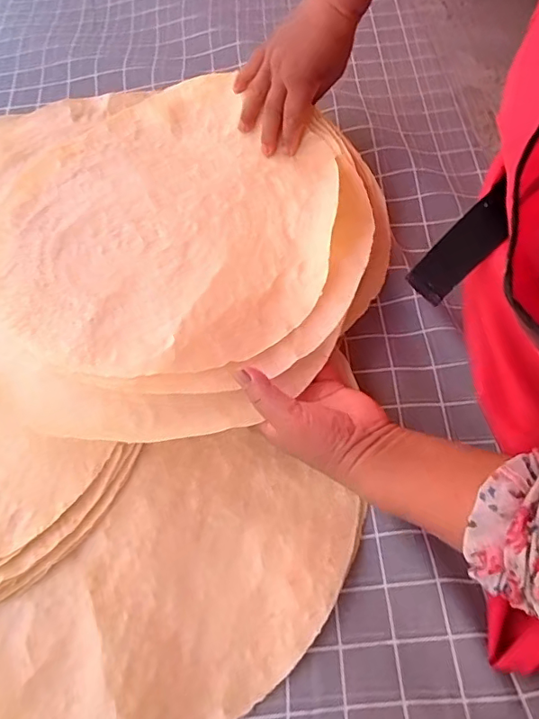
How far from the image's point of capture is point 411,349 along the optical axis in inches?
19.19

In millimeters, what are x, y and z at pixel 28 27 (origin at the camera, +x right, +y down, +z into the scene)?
(-351, -485, 693)

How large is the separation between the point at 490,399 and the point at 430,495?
0.345 ft

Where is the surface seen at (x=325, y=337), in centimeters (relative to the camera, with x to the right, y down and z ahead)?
(4.9, -2.1, 43.5)

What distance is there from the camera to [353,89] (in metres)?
0.615

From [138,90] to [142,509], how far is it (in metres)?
0.508

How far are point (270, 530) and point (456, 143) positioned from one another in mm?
474

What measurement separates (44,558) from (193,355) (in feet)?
0.617

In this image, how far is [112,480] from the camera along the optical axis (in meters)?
0.446

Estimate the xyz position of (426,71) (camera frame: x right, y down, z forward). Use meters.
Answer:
(0.211, -0.383, 0.620)

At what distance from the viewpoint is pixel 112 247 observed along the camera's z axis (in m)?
0.497

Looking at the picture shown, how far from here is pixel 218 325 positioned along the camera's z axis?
44.1cm

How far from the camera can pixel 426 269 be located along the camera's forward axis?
366 millimetres

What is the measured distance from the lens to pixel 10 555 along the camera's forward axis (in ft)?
1.396

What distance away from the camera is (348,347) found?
493 mm

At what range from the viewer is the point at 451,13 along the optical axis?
5.444 feet

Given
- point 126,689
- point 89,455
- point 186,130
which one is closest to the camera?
point 126,689

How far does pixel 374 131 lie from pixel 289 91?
0.539 feet

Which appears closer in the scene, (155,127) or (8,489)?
(8,489)

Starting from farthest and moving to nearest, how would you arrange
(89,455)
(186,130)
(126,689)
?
(186,130) > (89,455) > (126,689)

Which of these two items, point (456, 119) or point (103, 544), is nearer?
point (103, 544)

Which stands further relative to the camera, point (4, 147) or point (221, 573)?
point (4, 147)

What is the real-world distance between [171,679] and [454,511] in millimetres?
239
